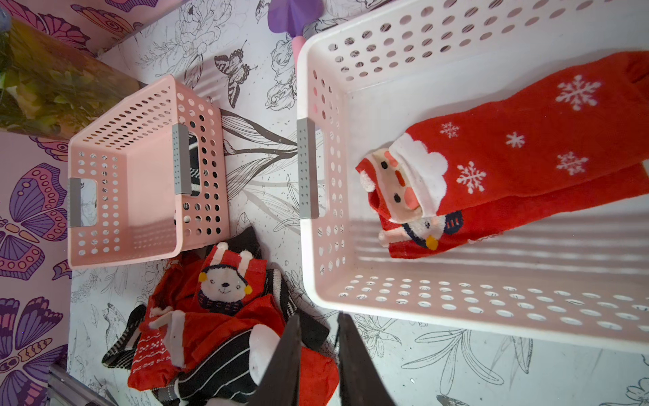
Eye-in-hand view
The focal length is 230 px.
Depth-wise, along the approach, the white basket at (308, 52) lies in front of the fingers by 16.6cm.
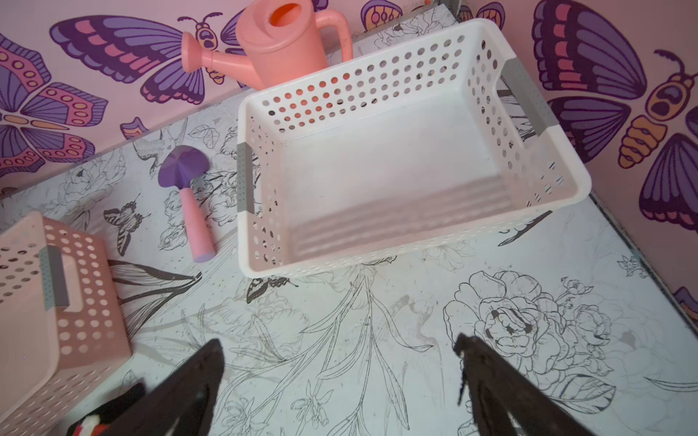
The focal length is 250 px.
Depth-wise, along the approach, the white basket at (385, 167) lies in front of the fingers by 24.4cm.
